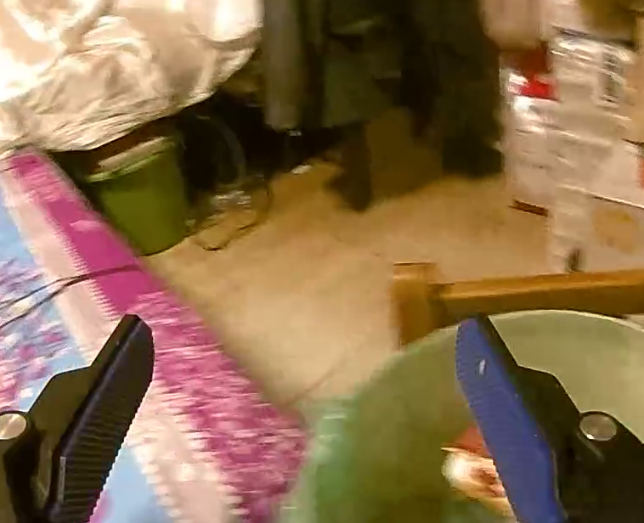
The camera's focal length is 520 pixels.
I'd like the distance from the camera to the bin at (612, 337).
0.31 metres.
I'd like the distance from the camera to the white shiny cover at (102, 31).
1.30 metres.
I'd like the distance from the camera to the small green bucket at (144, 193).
1.41 metres.
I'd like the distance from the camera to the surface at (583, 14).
0.73 metres.
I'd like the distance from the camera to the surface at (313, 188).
1.70 metres.
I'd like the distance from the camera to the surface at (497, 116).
1.40 metres.
